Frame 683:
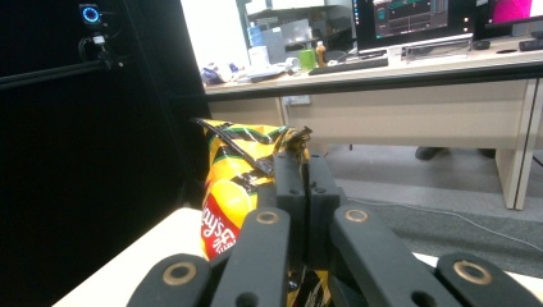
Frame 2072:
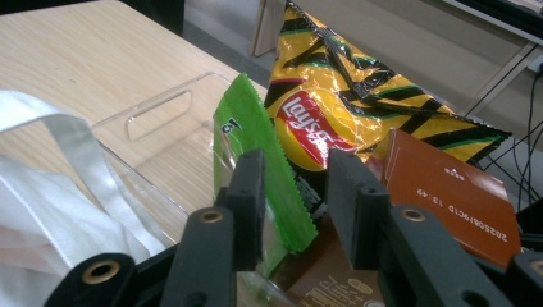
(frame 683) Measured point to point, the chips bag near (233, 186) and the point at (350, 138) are 60.5 in apart.
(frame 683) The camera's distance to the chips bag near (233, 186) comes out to 5.5 in.
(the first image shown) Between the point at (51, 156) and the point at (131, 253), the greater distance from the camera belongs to the point at (51, 156).
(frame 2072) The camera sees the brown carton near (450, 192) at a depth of 4.1 in.
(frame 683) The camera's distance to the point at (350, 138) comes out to 62.9 in.
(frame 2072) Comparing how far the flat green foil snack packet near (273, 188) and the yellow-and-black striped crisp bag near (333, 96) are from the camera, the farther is the yellow-and-black striped crisp bag.
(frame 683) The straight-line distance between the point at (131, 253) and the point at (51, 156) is 32.5 in.
